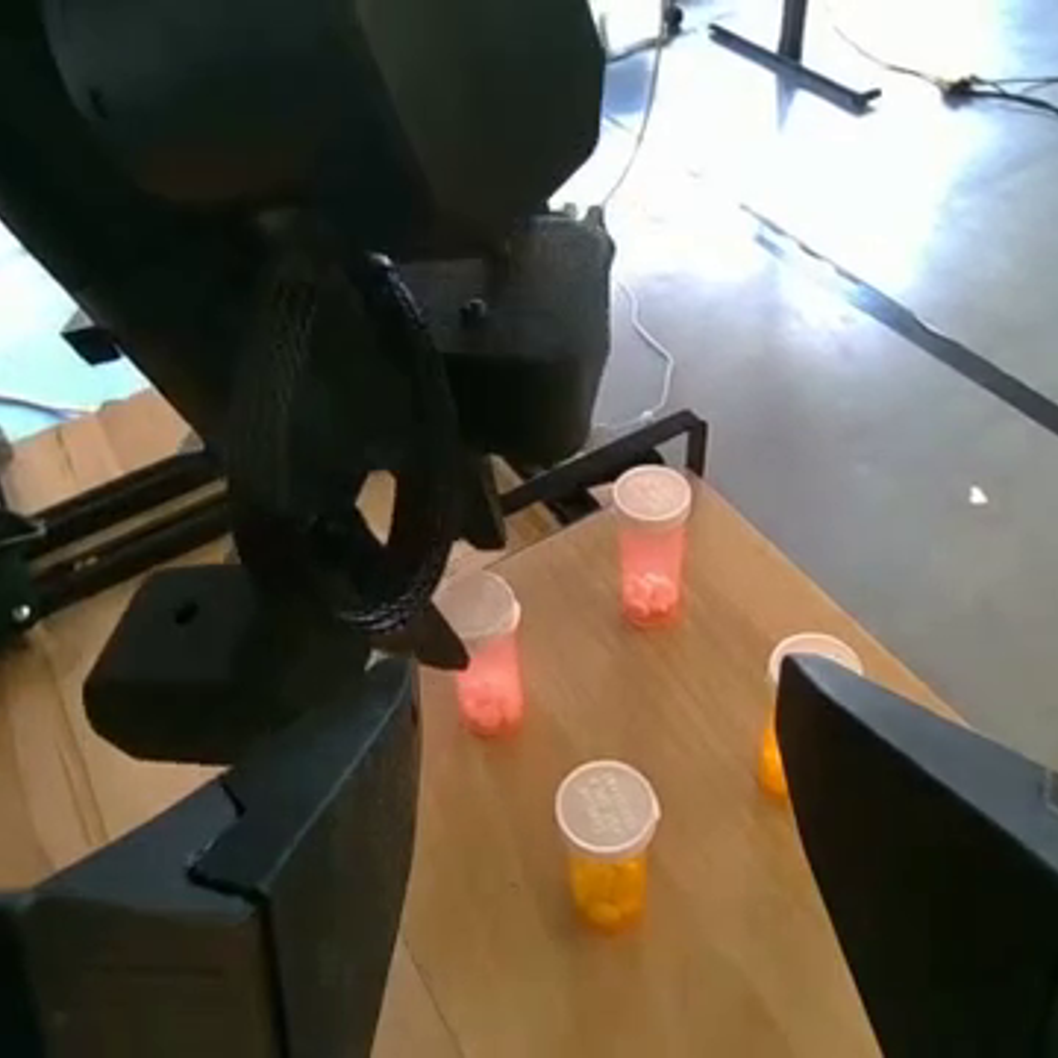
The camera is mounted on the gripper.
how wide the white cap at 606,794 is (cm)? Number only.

2.7

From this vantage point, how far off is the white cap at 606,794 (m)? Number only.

0.252

